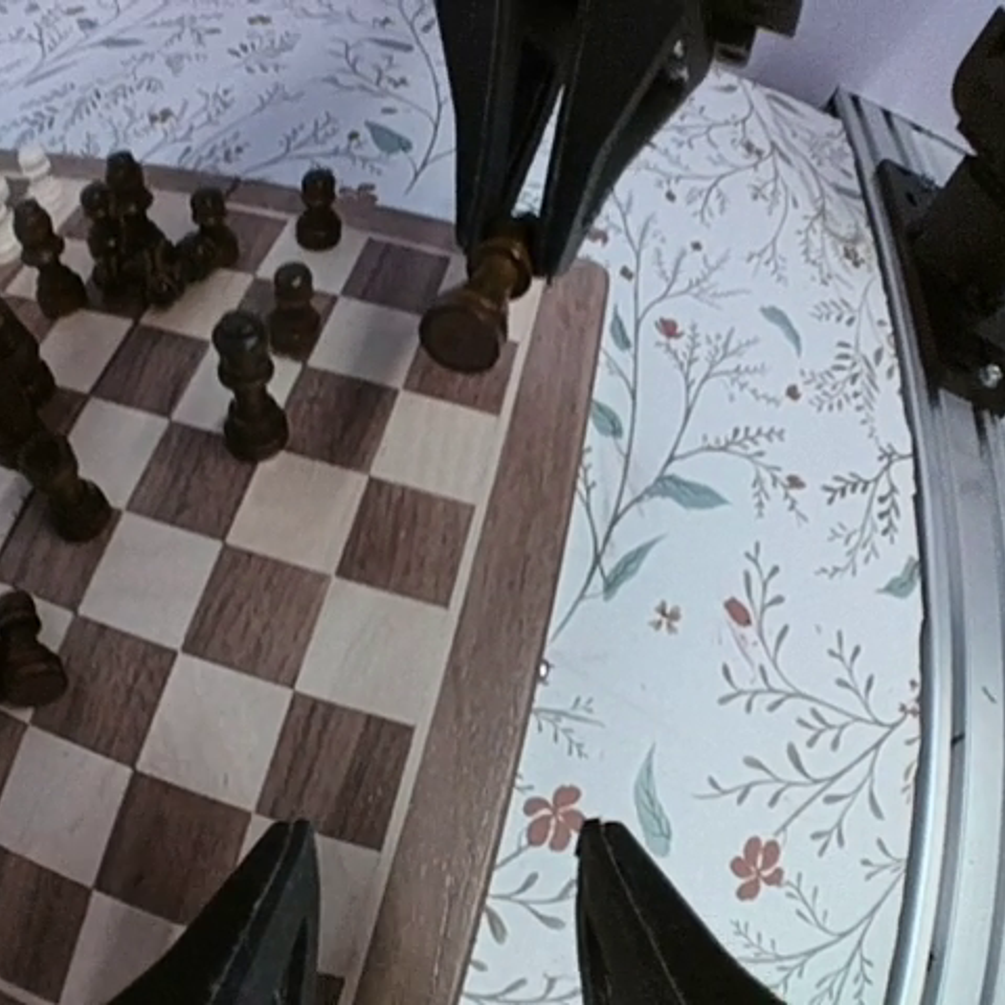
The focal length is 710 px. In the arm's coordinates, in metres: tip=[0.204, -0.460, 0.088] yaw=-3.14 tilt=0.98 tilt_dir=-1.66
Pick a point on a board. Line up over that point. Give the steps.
Board: at (296, 637)
Where the gripper would land: (413, 858)
Error right in the picture ≈ -0.029 m
Error up in the picture ≈ 0.051 m
Picture right, in the arm's axes = (cos(yaw), sin(yaw)) = (cos(-3.14), sin(-3.14)) = (-1.000, -0.002)
Picture up, in the arm's axes = (-sin(yaw), cos(yaw)) = (0.002, -1.000)
Move = error right × picture right + error up × picture up = -0.029 × (-1.000, -0.002) + 0.051 × (0.002, -1.000) = (0.029, -0.051) m
Target = tip + move = (0.204, -0.460) + (0.029, -0.051) = (0.233, -0.511) m
Length of the move = √(0.029² + (-0.051)²) = 0.059 m
Already lined up (within 0.02 m)? 0.059 ≥ 0.02, so no
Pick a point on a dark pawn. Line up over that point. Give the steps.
Dark pawn: at (254, 428)
Where the gripper would land: (413, 858)
Error right in the picture ≈ -0.044 m
Error up in the picture ≈ 0.101 m
Picture right, in the arm's axes = (cos(yaw), sin(yaw)) = (cos(-3.14), sin(-3.14)) = (-1.000, -0.002)
Picture up, in the arm's axes = (-sin(yaw), cos(yaw)) = (0.002, -1.000)
Move = error right × picture right + error up × picture up = -0.044 × (-1.000, -0.002) + 0.101 × (0.002, -1.000) = (0.044, -0.101) m
Target = tip + move = (0.204, -0.460) + (0.044, -0.101) = (0.248, -0.561) m
Length of the move = √(0.044² + (-0.101)²) = 0.110 m
Already lined up (within 0.02 m)? 0.110 ≥ 0.02, so no
